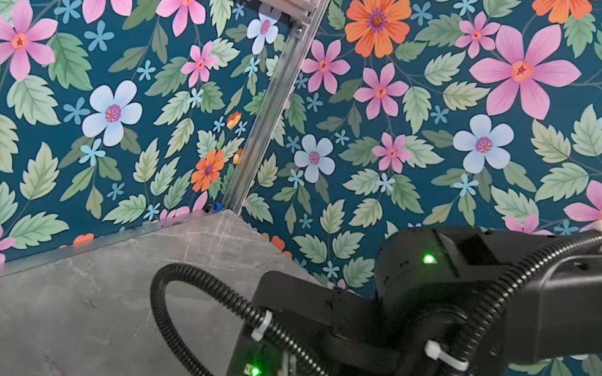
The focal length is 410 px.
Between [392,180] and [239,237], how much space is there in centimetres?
30.0

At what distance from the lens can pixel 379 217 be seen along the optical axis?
2.550 feet

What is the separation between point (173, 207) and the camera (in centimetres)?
74.4

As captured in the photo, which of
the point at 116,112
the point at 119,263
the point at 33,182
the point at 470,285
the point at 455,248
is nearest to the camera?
the point at 470,285

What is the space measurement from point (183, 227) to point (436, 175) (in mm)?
447

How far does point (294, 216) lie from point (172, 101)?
1.157 ft

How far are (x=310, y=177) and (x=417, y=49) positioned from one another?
0.30 m

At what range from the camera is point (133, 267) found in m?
0.57

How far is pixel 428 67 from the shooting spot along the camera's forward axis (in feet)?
2.30

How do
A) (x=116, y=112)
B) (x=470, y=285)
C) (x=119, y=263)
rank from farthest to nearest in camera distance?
(x=119, y=263) > (x=116, y=112) > (x=470, y=285)

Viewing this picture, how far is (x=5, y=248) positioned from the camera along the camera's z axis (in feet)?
1.62

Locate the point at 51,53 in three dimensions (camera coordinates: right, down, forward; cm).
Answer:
(-27.0, -13.6, 42.7)

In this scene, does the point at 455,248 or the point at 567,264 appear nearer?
the point at 567,264

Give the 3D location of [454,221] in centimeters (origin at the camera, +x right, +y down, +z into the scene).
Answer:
(26.1, 5.3, 71.7)

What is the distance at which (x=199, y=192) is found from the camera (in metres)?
0.79

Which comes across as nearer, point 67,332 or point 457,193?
point 67,332

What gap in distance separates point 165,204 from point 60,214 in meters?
0.20

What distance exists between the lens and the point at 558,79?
2.037 ft

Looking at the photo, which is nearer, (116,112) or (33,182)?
(33,182)

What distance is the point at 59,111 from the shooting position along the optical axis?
46.8 centimetres

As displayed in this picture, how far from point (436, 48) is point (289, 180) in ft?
1.20

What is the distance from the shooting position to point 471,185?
69.8 cm

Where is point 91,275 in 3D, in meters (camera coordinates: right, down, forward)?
(-0.273, 0.106, 0.528)
